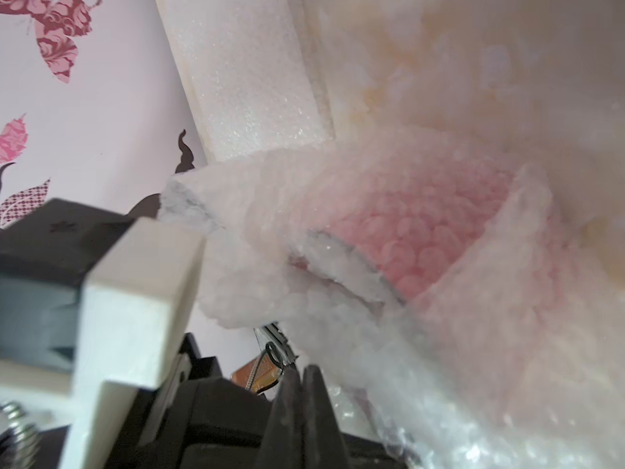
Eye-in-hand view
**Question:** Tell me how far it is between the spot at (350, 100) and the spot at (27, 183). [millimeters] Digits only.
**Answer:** 563

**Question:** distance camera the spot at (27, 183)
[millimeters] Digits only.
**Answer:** 506

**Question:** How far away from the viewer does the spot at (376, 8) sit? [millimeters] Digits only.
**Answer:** 168

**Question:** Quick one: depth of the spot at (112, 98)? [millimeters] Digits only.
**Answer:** 543

